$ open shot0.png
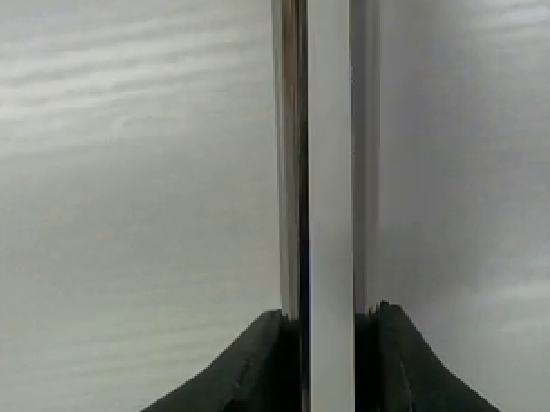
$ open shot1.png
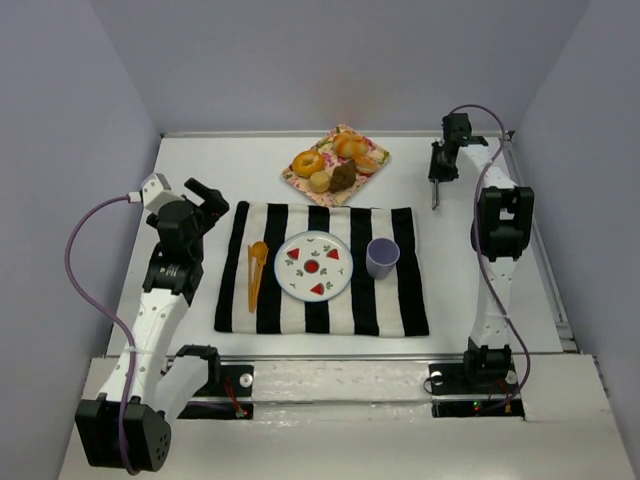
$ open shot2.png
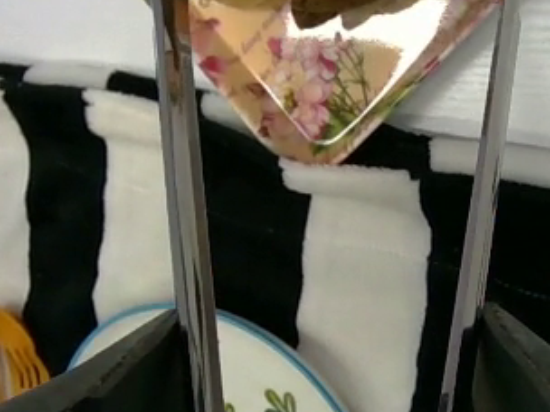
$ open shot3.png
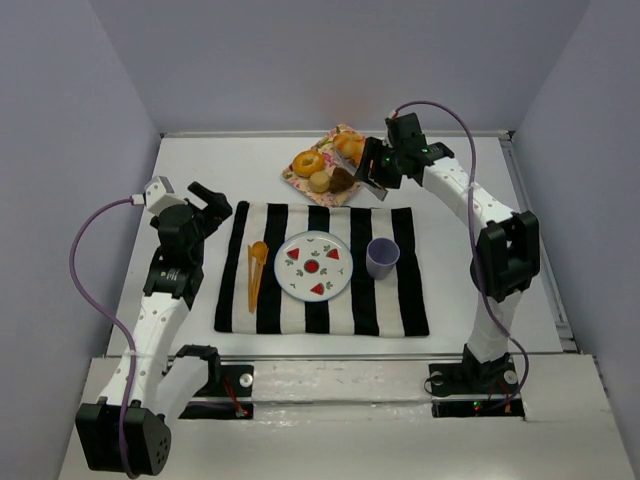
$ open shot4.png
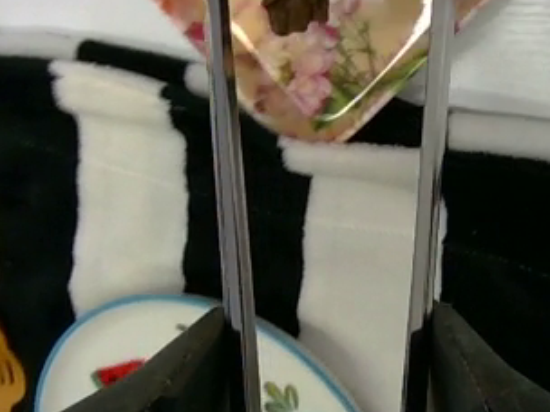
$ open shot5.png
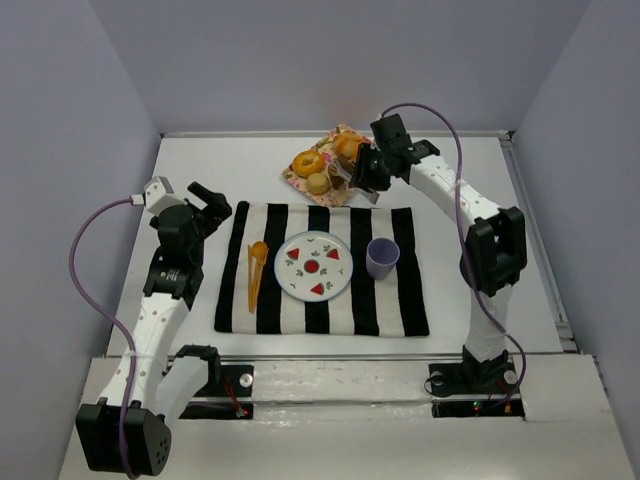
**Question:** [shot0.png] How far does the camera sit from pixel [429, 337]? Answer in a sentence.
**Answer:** It's 6.9 in away.

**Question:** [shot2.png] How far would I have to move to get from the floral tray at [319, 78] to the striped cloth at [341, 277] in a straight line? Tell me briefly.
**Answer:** ~3.3 in

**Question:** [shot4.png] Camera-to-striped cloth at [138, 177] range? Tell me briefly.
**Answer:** Maybe 12.9 in.

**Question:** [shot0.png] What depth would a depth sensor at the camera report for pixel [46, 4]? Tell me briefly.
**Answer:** 6.5 in, roughly.

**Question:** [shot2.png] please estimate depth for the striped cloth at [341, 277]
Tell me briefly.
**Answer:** Approximately 12.1 in.

